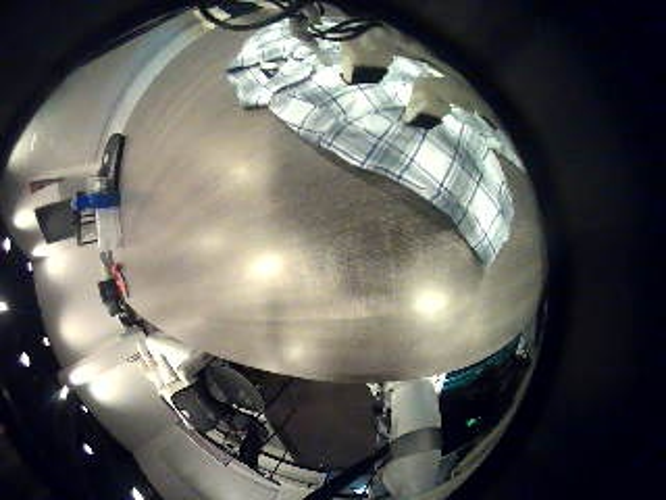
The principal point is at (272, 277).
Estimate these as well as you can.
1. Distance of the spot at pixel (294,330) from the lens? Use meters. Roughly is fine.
0.19 meters.
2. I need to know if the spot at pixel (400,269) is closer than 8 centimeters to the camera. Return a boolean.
False
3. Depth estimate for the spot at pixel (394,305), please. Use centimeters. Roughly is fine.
13 centimeters.
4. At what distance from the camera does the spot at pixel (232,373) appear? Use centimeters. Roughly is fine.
95 centimeters.
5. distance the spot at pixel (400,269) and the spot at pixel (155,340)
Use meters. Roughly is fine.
2.53 meters.
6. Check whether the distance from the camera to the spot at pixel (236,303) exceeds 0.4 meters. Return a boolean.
False
